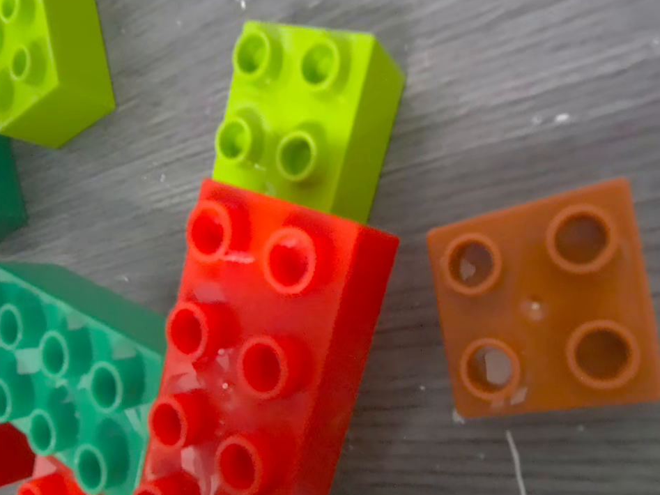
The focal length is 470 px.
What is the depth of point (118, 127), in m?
0.148
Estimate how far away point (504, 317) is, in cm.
7.9
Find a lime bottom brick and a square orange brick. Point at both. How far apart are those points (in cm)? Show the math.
Lime bottom brick: at (316, 81), depth ≈ 9.5 cm
Square orange brick: at (548, 325), depth ≈ 7.6 cm
Difference in the image plane ≈ 6.0 cm
Depth difference = 9.5 − 7.6 = 1.9 cm
Straight-line distance = √(difference in the image plane² + depth difference²) = √(6.0² + 1.9²) = 6.3 cm
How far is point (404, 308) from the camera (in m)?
0.107
